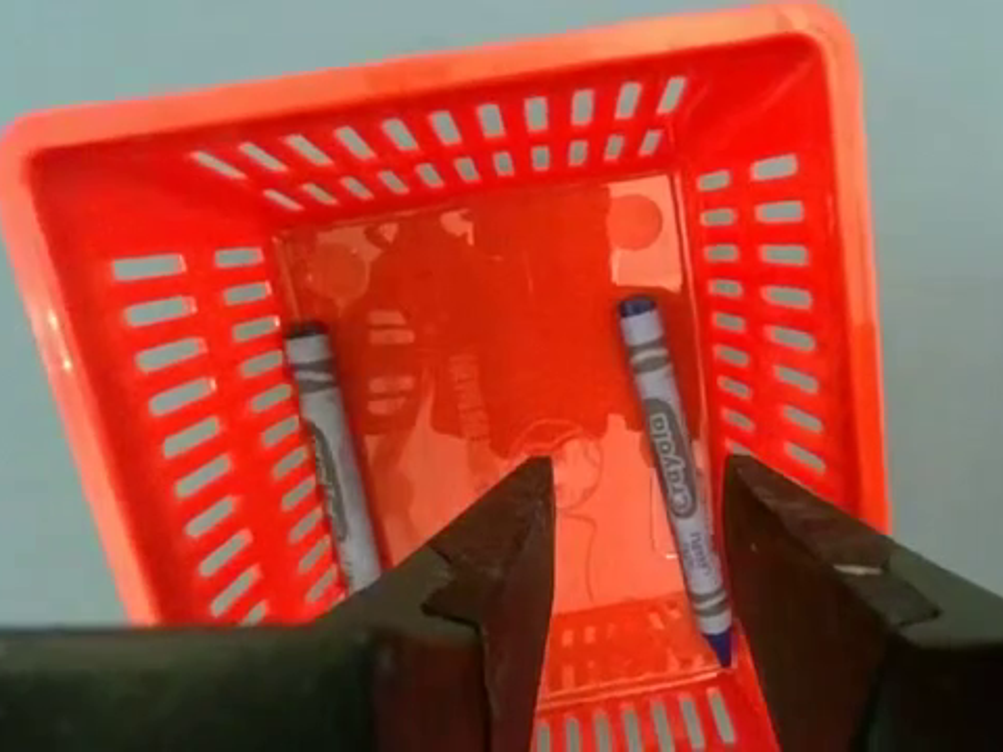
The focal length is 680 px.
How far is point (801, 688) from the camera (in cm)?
8.3
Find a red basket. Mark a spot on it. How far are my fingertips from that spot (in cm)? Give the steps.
Where the fingertips would meet: at (649, 494), depth ≈ 10.9 cm
Red basket: at (437, 199), depth ≈ 13.9 cm
Forward = object depth - fingertip depth = 13.9 - 10.9 = 3.0 cm
Right of the fingertips ≈ -4.0 cm
Down from the fingertips ≈ -5.5 cm
Straight-line distance = √(forward² + right² + down²) = √(3.0² + (-4.0)² + (-5.5)²) = 7.4 cm
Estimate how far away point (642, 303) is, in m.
0.141
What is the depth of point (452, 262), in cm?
14.4
